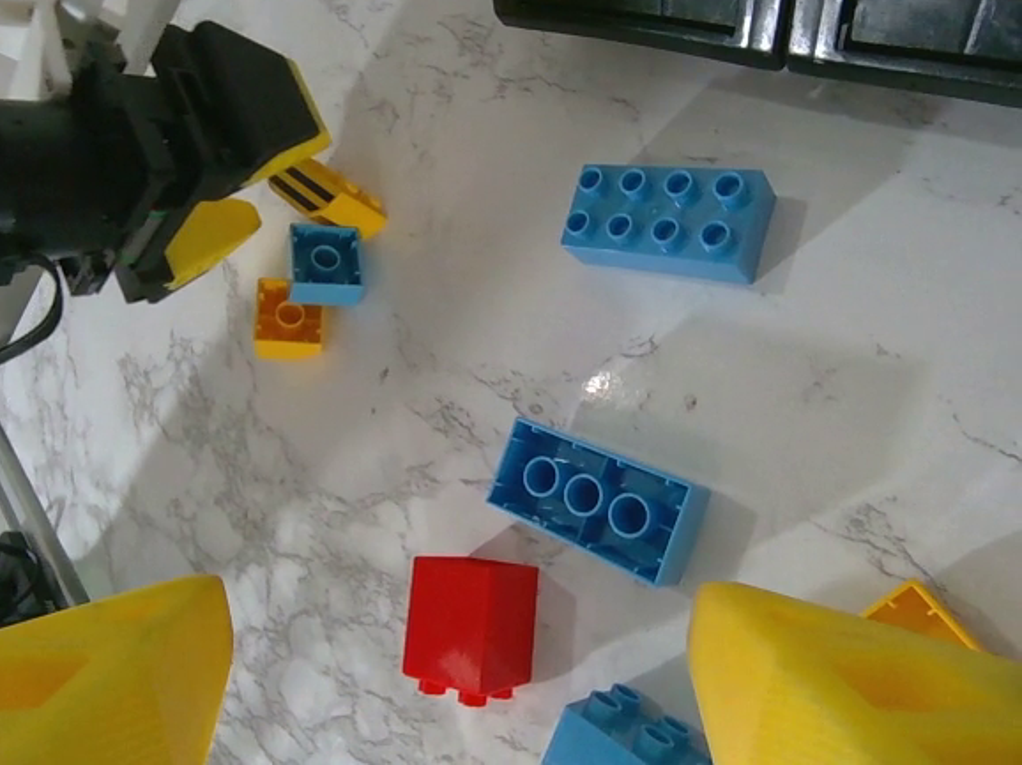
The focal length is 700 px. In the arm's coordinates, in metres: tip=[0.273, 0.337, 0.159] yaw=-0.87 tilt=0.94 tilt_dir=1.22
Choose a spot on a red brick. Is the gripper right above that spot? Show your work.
Red brick: at (471, 622)
Where the gripper would land: (737, 607)
Gap right in the picture ≈ -0.073 m
Gap up in the picture ≈ -0.005 m
Picture right, in the arm's axes = (cos(yaw), sin(yaw)) = (cos(-0.87), sin(-0.87)) = (0.645, -0.764)
Picture up, in the arm's axes = (-sin(yaw), cos(yaw)) = (0.764, 0.645)
Move = gap right × picture right + gap up × picture up = -0.073 × (0.645, -0.764) + (-0.005) × (0.764, 0.645) = (-0.051, 0.053) m
New position = tip + move = (0.273, 0.337) + (-0.051, 0.053) = (0.222, 0.390) m
Length of the move = √((-0.051)² + 0.053²) = 0.074 m
Lined up (within 0.02 m)? 0.074 ≥ 0.02, so no
